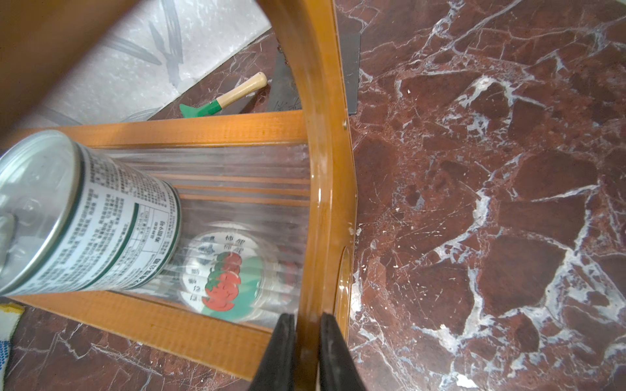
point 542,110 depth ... 25.4cm.
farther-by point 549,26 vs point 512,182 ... 4.0cm.
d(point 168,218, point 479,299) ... 28.3cm.
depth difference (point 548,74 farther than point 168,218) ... 12.4cm.
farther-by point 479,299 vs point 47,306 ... 8.7cm.
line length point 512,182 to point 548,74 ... 14.0cm.
